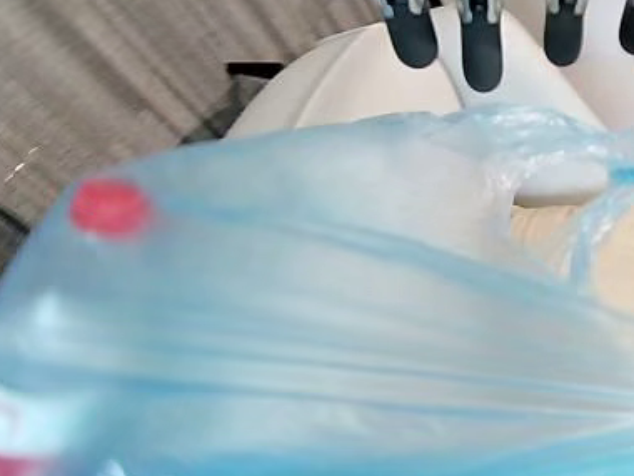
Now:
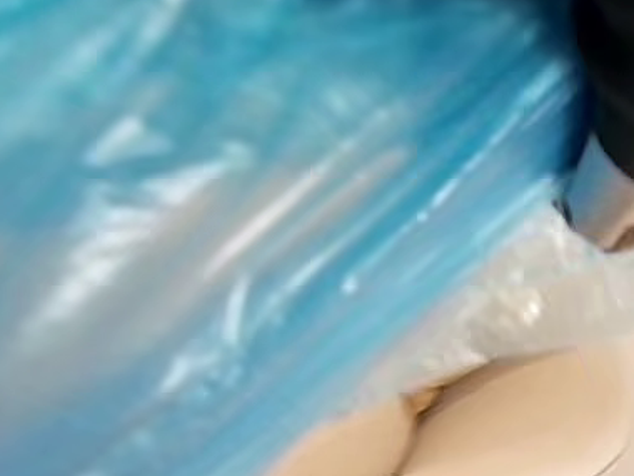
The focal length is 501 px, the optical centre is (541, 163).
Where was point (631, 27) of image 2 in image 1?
on the gripper
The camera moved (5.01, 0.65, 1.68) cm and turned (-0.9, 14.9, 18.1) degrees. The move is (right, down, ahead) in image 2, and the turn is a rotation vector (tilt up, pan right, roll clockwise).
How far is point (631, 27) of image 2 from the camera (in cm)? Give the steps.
In image 1: it moves with the camera, so can't triangulate
Depth by eye ≈ 6.8 cm
